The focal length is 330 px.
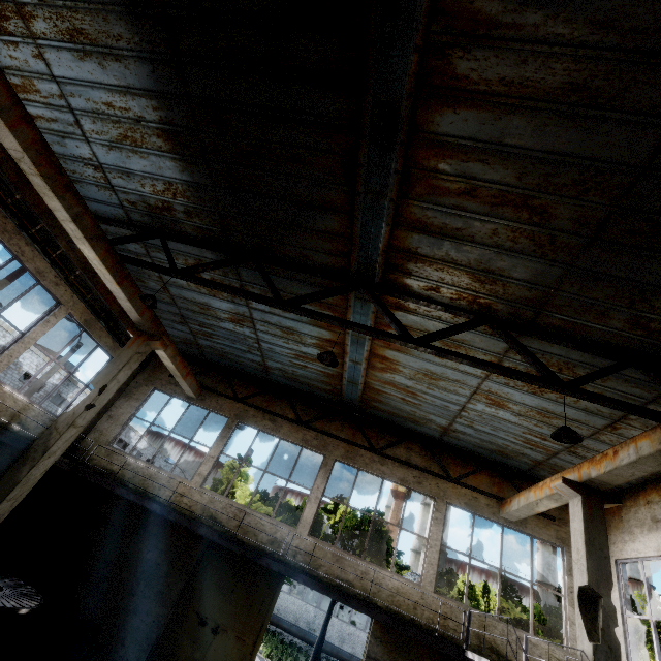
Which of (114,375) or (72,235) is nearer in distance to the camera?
(72,235)

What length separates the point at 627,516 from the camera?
981 centimetres

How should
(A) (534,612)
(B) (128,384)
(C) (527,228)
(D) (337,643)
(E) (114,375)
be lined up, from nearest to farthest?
1. (C) (527,228)
2. (E) (114,375)
3. (B) (128,384)
4. (A) (534,612)
5. (D) (337,643)

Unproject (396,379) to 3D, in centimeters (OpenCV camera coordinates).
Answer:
(210, 157, 1060)

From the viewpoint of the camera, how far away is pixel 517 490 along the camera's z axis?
11547mm

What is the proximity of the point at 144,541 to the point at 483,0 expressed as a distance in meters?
14.8

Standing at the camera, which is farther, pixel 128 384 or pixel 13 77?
pixel 128 384

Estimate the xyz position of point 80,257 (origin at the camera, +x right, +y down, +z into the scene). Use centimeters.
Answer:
(-793, -230, 1046)

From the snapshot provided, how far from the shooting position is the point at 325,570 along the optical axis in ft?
33.4

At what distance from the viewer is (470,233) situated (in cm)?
602

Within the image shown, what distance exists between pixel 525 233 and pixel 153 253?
970 cm

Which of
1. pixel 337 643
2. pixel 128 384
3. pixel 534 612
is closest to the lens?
pixel 128 384

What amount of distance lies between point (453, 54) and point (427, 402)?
29.7 feet

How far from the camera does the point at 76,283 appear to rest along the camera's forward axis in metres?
10.5

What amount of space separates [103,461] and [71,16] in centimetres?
1265

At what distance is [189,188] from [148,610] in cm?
1173

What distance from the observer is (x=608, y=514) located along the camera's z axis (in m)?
10.5

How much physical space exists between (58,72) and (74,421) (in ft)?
25.3

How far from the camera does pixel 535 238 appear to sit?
5.63 metres

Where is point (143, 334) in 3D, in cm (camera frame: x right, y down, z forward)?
(-573, 11, 1009)

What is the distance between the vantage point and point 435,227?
619cm

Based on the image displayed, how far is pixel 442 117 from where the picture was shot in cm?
485

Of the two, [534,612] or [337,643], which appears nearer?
[534,612]
